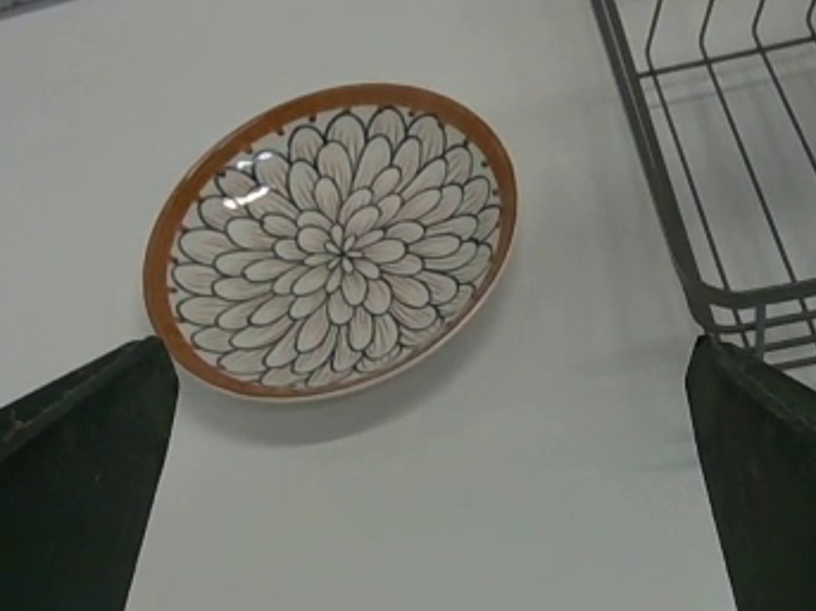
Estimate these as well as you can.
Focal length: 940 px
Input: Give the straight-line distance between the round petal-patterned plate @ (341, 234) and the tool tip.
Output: around 38 cm
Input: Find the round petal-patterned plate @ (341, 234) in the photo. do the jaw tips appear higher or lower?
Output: lower
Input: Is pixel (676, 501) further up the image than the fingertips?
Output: no
